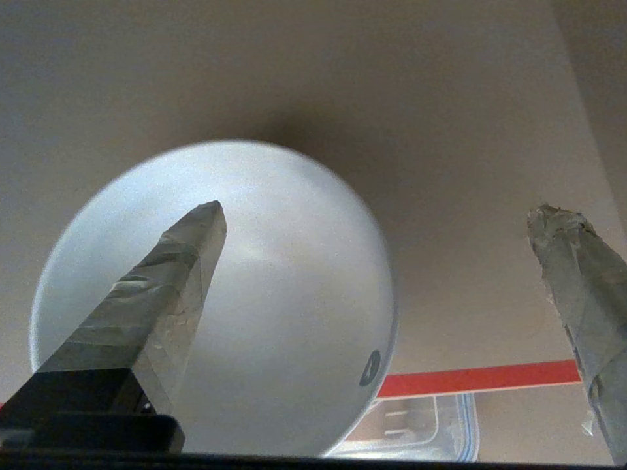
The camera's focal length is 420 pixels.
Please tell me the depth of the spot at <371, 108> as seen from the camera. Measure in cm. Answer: ~23.7 cm
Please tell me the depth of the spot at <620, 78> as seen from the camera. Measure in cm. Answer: ~21.2 cm
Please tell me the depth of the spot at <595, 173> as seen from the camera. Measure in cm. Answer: ~21.4 cm
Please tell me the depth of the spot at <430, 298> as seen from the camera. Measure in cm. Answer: ~19.7 cm
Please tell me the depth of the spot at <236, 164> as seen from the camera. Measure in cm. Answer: ~16.6 cm
